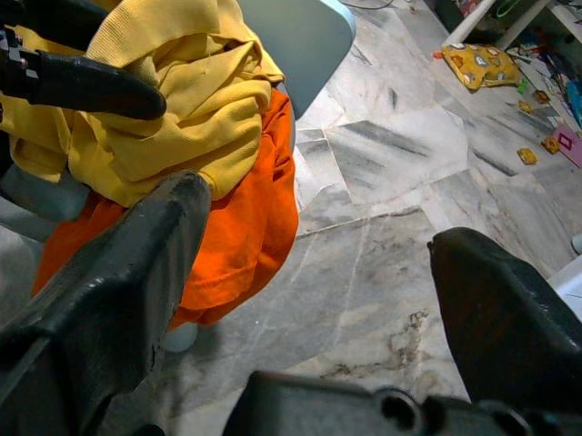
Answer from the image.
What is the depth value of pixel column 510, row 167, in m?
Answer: 1.388 m
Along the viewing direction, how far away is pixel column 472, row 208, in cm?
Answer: 123.0 cm
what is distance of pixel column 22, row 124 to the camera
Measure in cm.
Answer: 26.0 cm
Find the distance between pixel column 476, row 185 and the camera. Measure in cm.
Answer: 128.5 cm
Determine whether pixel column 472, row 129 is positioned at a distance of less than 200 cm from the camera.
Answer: Yes
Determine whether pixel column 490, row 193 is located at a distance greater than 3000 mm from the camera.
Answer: No
